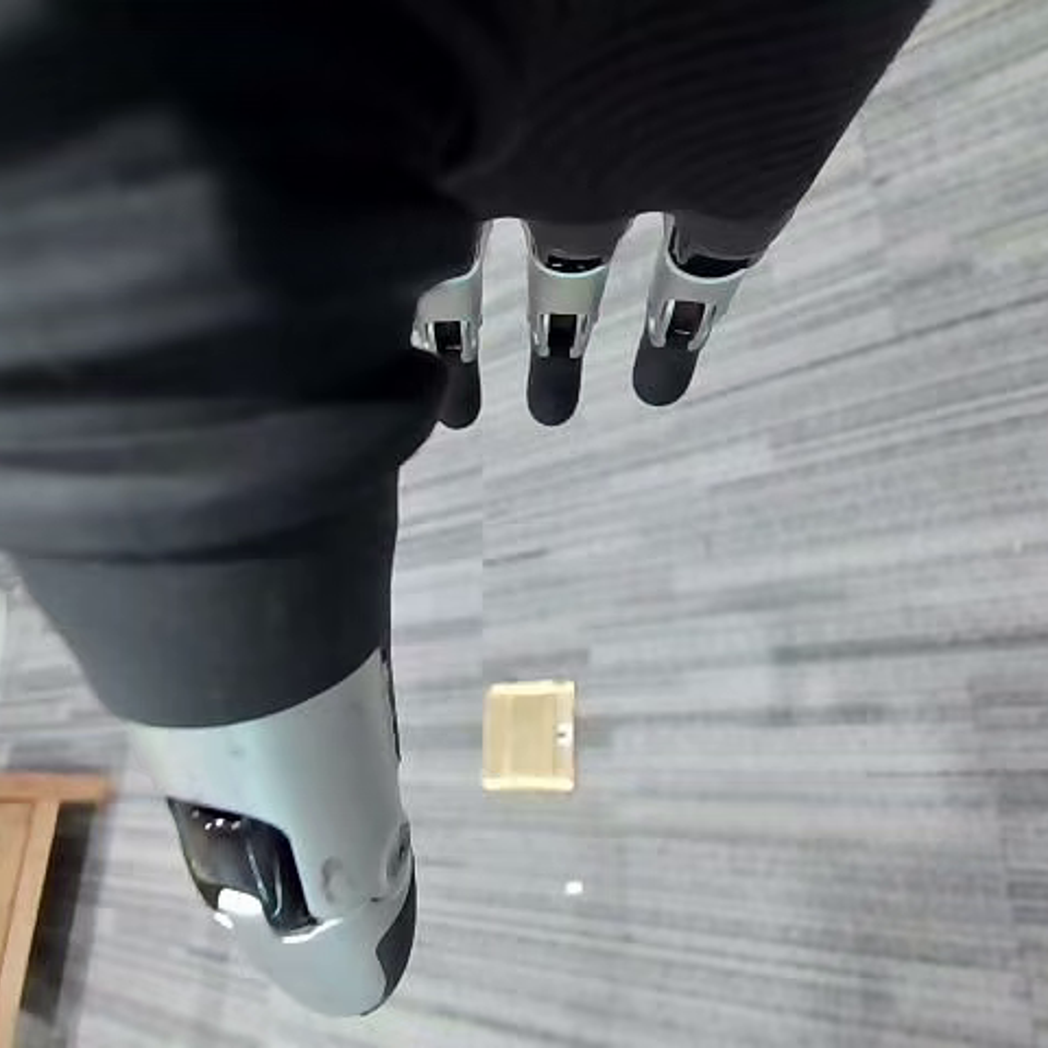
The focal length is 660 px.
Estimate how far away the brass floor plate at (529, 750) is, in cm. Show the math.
Physical span: about 11.3 cm
Edges: (529, 682), (529, 791)
Span in pixels = 791 - 682 = 109 px
Depth = focal length * physical span / span in pixels = 660 * 11.3 / 109 = 68.4 cm
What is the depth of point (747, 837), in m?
0.57
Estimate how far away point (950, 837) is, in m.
0.50
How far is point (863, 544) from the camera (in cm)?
58.5
